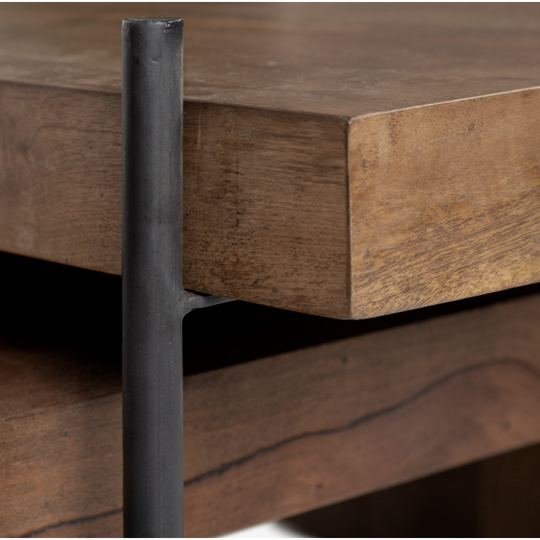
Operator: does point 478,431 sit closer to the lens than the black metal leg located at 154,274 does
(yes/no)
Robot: No.
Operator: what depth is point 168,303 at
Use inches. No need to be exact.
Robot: ~17 inches.
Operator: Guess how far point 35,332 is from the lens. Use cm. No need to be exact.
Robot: ~53 centimeters.
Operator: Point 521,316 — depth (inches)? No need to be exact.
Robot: ~23 inches.
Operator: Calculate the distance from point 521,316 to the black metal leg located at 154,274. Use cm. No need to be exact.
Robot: ~22 centimeters.
